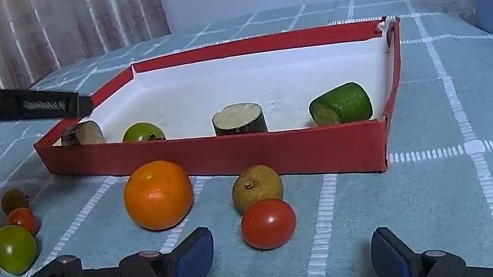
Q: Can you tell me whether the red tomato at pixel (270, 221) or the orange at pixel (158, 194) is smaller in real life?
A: The red tomato.
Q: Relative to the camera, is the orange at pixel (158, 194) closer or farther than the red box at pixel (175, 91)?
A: Closer.
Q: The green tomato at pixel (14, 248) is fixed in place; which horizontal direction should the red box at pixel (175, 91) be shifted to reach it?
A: Left.
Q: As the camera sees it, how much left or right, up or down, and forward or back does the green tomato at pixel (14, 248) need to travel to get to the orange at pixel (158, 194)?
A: Right by 0.108 m, then up by 0.041 m, then forward by 0.010 m.
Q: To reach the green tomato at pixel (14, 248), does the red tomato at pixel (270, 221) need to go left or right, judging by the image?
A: Left.
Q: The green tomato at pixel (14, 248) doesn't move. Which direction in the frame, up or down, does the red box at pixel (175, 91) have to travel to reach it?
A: Down.
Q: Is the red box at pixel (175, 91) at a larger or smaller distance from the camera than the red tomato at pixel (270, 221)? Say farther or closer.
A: Farther.
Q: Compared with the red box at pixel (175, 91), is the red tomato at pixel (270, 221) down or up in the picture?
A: Down.
